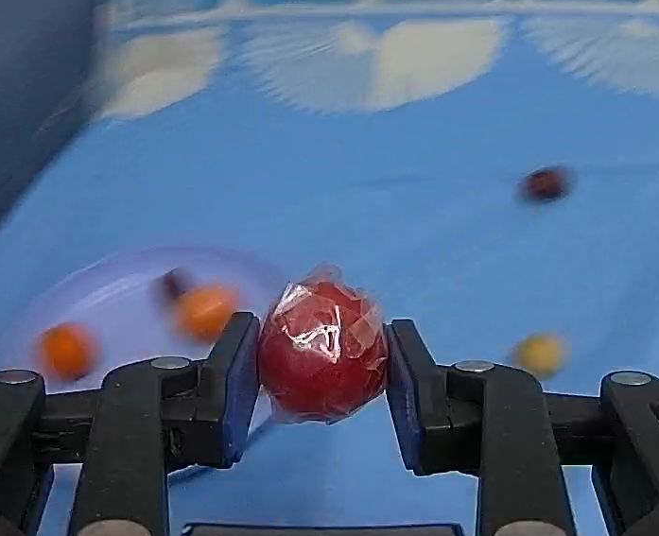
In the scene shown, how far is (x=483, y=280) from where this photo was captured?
0.45m

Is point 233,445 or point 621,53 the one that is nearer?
point 233,445

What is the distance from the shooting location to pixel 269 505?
347 millimetres

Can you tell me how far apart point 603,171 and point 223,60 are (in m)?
0.43

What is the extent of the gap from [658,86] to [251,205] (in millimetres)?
367

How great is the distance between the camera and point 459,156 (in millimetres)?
548

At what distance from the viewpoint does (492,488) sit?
7.1 centimetres

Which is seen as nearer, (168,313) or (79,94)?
(168,313)

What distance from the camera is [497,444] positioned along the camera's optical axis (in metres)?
0.08

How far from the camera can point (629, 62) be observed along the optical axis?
23.43 inches

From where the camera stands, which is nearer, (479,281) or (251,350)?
(251,350)

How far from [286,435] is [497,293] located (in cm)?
15.8

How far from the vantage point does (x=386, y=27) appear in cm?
70.1

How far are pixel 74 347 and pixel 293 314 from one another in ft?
1.07

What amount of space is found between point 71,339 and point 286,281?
141 millimetres

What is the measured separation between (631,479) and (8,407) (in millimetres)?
77

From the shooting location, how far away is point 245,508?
348 millimetres

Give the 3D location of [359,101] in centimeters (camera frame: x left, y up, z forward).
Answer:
(-2.8, 15.2, 63.6)

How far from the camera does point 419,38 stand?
0.69 m

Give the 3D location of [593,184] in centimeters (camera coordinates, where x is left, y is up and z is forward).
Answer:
(-19.2, 5.7, 48.9)

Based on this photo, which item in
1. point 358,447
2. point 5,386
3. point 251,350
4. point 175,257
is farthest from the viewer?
point 175,257

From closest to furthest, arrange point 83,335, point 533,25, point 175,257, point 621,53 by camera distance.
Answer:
point 83,335
point 175,257
point 621,53
point 533,25

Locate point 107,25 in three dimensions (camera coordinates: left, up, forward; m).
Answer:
(0.252, 0.268, 0.737)
